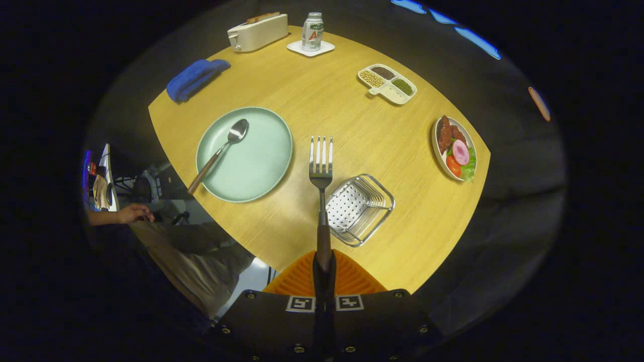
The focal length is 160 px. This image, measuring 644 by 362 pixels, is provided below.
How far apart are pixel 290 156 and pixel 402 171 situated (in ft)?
0.781

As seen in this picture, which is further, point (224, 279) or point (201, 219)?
point (201, 219)

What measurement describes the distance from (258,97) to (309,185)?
0.270 m

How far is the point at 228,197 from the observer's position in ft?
0.891

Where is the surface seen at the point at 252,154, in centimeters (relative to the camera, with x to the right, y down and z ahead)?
(-14.3, -7.4, 29.3)

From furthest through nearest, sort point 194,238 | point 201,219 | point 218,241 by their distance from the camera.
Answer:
point 201,219 → point 218,241 → point 194,238

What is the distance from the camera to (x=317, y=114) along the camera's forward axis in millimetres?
323

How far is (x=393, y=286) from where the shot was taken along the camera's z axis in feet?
1.004

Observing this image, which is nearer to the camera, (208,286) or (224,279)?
(208,286)

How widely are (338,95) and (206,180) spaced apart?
14.18 inches

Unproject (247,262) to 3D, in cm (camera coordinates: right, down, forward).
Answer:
(-32.2, 35.0, 55.0)

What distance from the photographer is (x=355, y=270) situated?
10.3cm

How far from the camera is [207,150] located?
27.1 centimetres

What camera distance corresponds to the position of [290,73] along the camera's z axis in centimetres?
32.2

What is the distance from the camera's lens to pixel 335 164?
320 mm

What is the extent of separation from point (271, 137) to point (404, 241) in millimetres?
378

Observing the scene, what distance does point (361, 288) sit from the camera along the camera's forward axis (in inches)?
3.16

